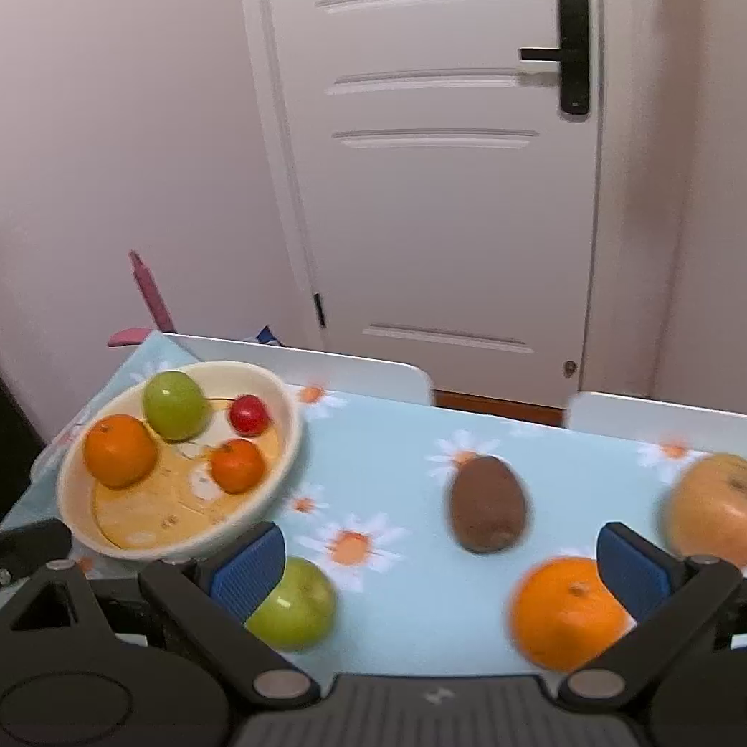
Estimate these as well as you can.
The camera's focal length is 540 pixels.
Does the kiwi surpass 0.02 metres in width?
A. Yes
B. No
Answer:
A
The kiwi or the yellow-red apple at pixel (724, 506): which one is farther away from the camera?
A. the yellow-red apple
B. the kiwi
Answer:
B
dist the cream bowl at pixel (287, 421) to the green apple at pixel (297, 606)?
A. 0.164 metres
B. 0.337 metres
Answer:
A
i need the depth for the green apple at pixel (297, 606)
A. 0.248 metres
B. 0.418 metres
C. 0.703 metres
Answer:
A
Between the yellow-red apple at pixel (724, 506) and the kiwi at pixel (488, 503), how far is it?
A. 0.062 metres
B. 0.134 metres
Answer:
B
